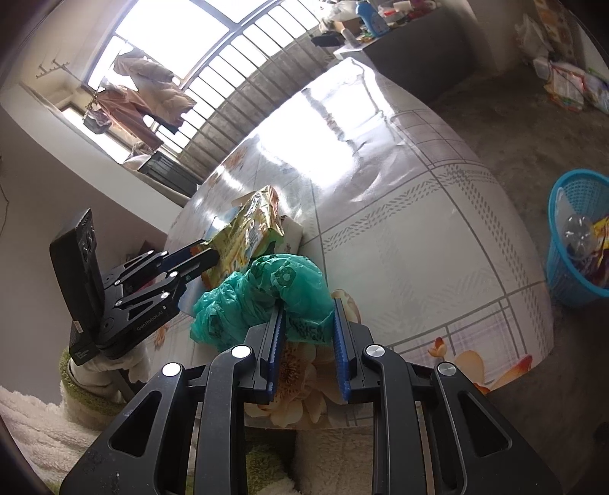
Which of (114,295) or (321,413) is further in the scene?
(114,295)

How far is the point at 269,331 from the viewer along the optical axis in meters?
0.091

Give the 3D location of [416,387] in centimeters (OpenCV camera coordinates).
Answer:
(3.4, 4.4, 6.2)

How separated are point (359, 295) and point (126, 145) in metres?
3.055

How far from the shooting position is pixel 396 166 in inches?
6.42

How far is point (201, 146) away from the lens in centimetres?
212.8

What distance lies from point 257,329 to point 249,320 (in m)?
0.033

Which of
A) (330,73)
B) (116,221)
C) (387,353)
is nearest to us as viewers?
(387,353)

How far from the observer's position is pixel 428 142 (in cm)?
15.6

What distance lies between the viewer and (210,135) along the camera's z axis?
2.059 metres

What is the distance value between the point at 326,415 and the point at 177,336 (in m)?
0.271

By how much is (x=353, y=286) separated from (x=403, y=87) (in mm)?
1023

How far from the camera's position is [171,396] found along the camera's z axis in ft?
0.166

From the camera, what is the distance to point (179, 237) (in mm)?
519

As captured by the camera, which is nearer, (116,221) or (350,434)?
(350,434)

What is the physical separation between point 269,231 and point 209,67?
92.59 inches

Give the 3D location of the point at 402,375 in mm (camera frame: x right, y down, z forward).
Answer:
(29, 40, 64)

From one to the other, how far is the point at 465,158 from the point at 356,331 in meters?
0.149

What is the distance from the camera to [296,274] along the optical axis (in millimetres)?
109

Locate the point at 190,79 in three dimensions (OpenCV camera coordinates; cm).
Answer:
(-114.7, -163.2, 153.5)

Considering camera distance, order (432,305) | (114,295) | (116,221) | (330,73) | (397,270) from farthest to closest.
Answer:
(116,221) → (330,73) → (114,295) → (397,270) → (432,305)

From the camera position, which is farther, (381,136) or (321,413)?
(381,136)

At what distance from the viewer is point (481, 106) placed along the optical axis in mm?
619
